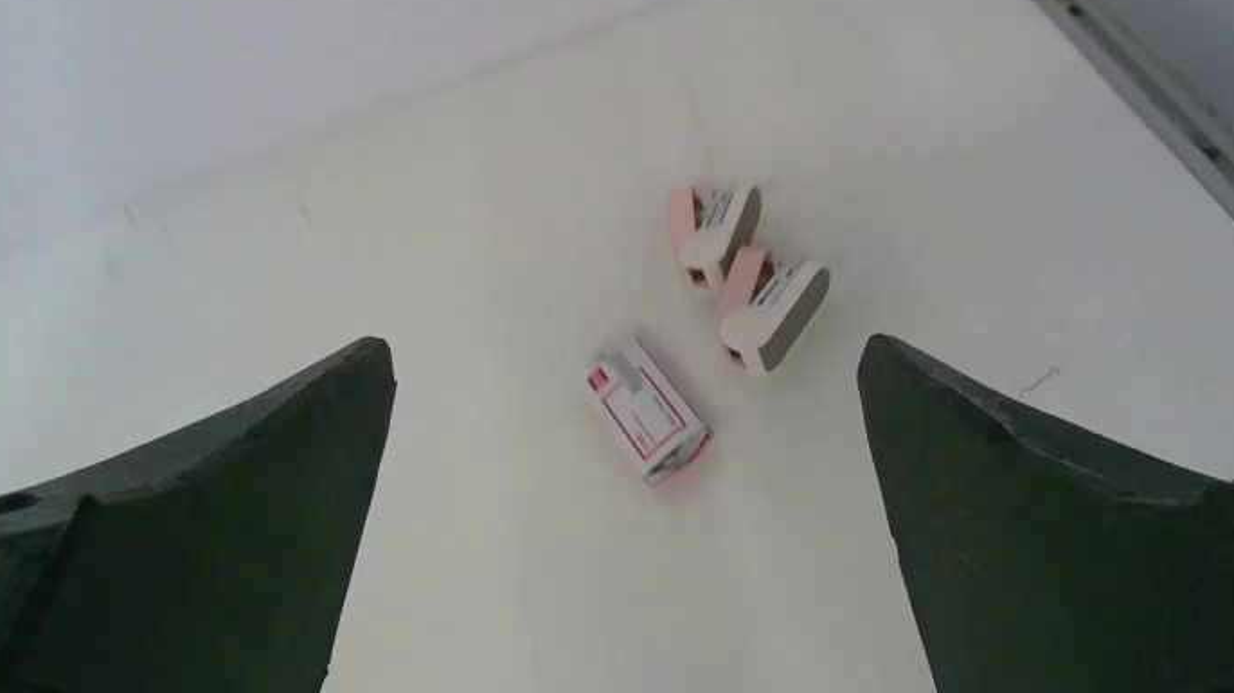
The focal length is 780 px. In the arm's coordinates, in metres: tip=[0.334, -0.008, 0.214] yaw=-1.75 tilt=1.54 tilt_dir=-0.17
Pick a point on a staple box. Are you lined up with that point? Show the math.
Staple box: pixel (652, 409)
Where the gripper would land if it went straight down: (800, 604)
Gap right in the image ≈ -0.058 m
Gap up in the image ≈ 0.092 m
Image right, in the arm's axes = (cos(yaw), sin(yaw)) = (cos(-1.75), sin(-1.75)) = (-0.178, -0.984)
Image up, in the arm's axes = (-sin(yaw), cos(yaw)) = (0.984, -0.178)
Move = gap right · image right + gap up · image up = -0.058 · (-0.178, -0.984) + 0.092 · (0.984, -0.178) = (0.101, 0.041) m
Goal = tip + move = (0.334, -0.008) + (0.101, 0.041) = (0.435, 0.033) m
Distance to move = √(0.101² + 0.041²) = 0.109 m
Lined up (within 0.02 m)? 0.109 ≥ 0.02, so no
